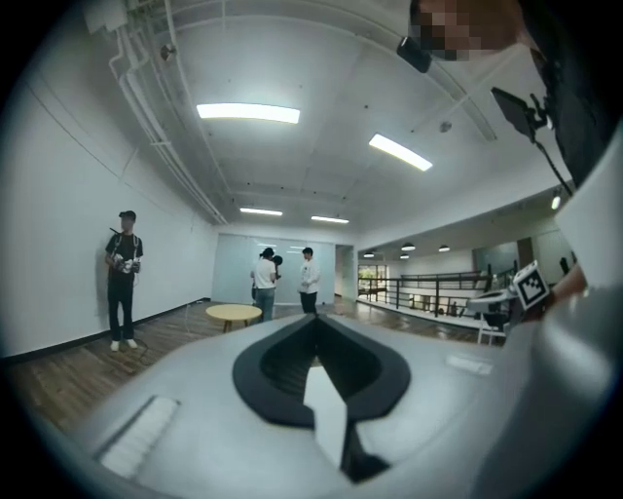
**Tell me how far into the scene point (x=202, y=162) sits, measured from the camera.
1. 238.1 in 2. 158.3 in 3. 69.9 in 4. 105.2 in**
4

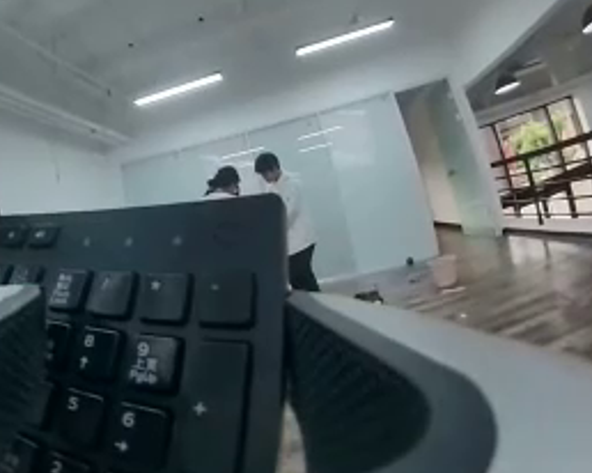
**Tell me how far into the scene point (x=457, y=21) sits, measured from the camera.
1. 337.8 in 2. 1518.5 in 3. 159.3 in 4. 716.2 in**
3

